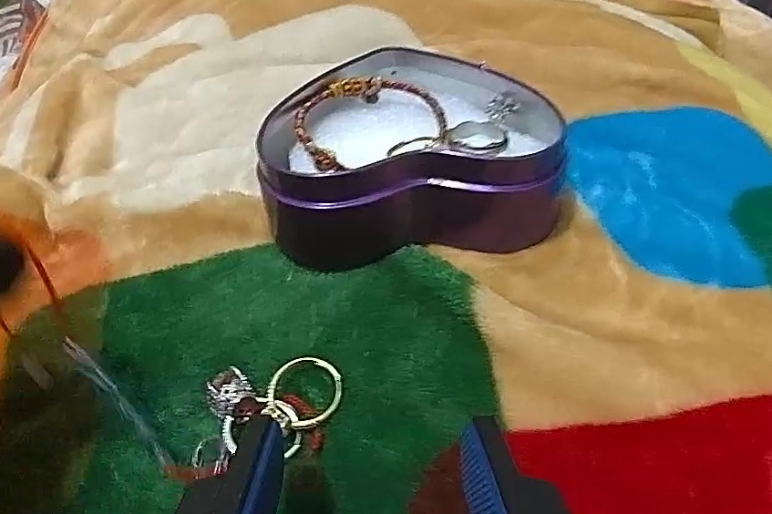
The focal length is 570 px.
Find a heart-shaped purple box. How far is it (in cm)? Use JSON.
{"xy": [339, 221], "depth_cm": 16.4}
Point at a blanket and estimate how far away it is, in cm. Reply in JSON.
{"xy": [729, 364], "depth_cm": 12.9}
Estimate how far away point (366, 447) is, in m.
0.138
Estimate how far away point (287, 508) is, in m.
0.131
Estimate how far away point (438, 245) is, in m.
0.178
